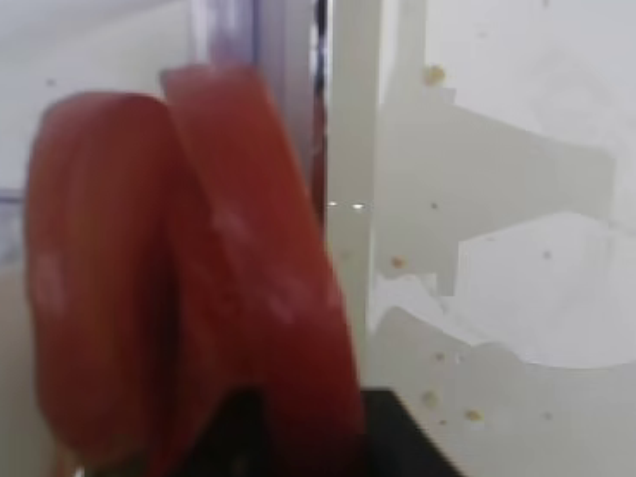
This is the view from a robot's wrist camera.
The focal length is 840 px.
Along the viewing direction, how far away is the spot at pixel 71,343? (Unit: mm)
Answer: 98 mm
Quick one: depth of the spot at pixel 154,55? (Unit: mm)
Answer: 149 mm
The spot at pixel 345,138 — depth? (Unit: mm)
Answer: 152 mm
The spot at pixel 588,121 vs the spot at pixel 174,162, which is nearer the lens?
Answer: the spot at pixel 174,162
